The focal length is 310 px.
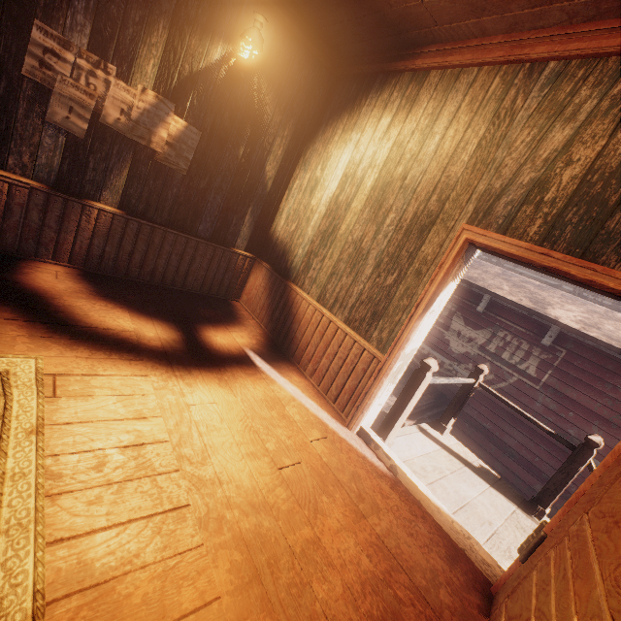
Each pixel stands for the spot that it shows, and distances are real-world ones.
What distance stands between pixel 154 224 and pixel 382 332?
3249 mm

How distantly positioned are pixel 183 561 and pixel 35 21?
447 cm

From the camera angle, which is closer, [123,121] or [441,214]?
[441,214]

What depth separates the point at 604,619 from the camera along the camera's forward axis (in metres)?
1.12

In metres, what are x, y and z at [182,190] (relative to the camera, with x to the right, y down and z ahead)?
(-1.70, -1.60, 4.15)

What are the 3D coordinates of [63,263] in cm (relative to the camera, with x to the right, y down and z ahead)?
(-299, -57, 376)

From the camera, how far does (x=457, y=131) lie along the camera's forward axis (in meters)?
3.05

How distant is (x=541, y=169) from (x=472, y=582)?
3.17 meters

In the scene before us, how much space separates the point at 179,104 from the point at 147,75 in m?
0.39

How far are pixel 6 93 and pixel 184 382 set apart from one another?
3.20 meters

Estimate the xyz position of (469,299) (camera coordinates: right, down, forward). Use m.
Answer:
(4.22, -0.30, 8.26)

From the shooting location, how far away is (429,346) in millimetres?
8828

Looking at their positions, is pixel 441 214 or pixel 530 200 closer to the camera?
pixel 530 200

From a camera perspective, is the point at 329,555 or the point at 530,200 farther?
the point at 530,200

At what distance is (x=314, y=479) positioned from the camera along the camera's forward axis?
8.03 ft

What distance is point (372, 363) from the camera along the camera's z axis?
3.29 metres

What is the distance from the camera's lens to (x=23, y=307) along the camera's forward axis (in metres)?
2.77

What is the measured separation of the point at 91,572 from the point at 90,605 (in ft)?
0.41

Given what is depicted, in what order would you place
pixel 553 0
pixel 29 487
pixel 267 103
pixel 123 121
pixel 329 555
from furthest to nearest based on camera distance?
pixel 267 103, pixel 123 121, pixel 553 0, pixel 329 555, pixel 29 487

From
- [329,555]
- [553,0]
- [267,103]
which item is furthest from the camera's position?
[267,103]

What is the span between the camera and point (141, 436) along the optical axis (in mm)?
2104

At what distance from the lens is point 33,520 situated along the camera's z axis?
55.6 inches

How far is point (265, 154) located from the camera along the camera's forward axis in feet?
14.9
